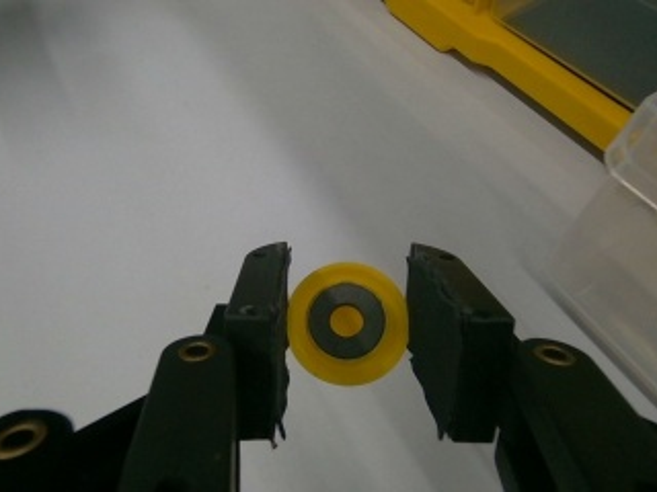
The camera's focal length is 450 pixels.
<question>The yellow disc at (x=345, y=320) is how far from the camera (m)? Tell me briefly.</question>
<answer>Close to 0.09 metres.</answer>
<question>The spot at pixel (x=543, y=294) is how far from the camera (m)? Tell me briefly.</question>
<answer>Close to 0.18 metres.</answer>
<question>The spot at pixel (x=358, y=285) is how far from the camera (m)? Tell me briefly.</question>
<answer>Close to 0.09 metres.</answer>
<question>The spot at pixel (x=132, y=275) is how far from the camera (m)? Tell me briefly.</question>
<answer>Close to 0.19 metres.</answer>
